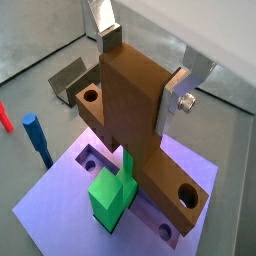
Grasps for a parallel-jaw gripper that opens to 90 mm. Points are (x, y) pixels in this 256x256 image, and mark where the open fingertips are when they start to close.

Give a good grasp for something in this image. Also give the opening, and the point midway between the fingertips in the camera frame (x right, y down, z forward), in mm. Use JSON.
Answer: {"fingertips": [[23, 143], [48, 127]], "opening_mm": 44, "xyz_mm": [-156, 8, 275]}

